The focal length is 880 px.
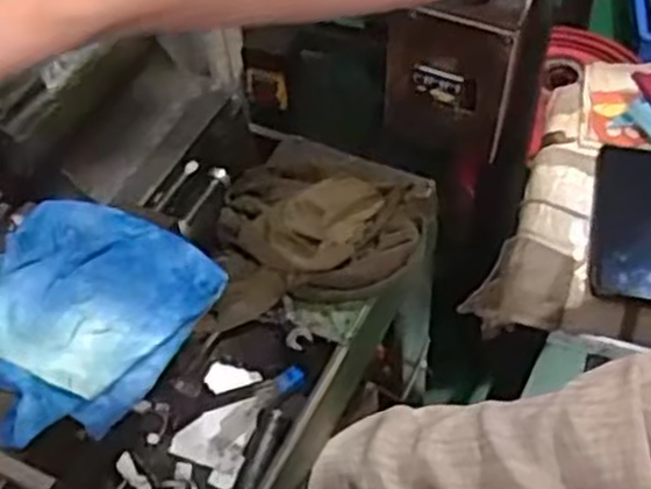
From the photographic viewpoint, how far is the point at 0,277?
1.425ft

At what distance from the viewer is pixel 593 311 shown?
67.6cm

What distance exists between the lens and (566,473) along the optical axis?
0.499 m

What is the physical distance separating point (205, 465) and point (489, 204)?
2.039 ft

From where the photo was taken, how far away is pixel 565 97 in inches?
31.79

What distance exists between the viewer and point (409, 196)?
684 millimetres

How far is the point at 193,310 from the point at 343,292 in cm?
21.6

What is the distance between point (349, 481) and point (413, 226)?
19.0 cm

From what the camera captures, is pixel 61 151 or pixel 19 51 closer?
pixel 19 51

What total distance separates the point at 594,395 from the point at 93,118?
34.8 centimetres

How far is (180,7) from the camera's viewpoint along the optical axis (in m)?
0.406

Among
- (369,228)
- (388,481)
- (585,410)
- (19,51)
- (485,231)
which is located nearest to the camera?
(19,51)

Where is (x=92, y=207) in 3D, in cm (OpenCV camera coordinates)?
(-12.3, -1.9, 46.6)

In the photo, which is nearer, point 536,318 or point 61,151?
point 61,151

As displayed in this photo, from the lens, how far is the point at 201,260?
0.455 metres

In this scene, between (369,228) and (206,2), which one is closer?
(206,2)

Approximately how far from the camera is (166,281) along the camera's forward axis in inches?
17.46

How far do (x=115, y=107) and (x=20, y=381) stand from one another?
0.741 ft

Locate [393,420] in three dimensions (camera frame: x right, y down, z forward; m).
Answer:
(0.048, 0.125, 0.619)

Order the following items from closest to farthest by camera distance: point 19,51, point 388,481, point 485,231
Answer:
point 19,51 → point 388,481 → point 485,231

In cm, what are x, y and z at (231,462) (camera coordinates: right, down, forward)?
(-6.5, 15.1, 61.1)

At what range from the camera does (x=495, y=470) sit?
1.758 ft

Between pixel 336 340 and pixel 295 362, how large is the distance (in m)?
0.039
